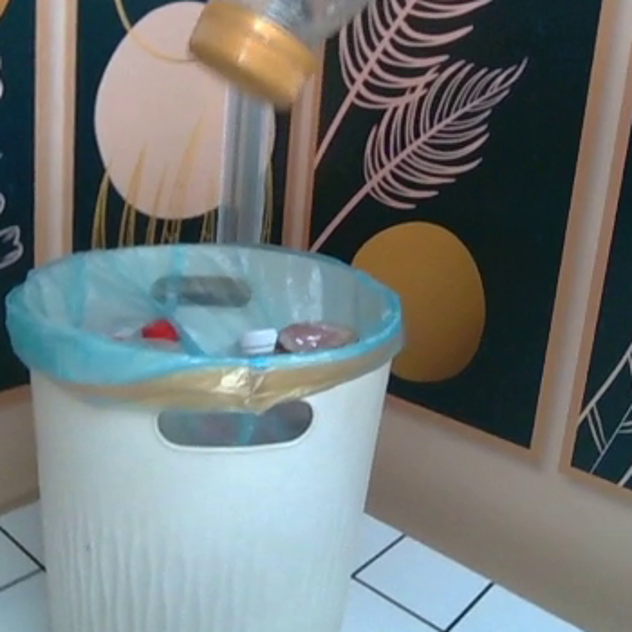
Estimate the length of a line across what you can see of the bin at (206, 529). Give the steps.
Real span ≈ 21.6 cm
Edge pixels: (38, 459), (371, 459)
Apparent span = 371 - 38 = 333 px
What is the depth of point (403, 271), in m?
0.792
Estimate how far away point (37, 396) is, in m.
0.443
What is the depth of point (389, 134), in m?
0.783
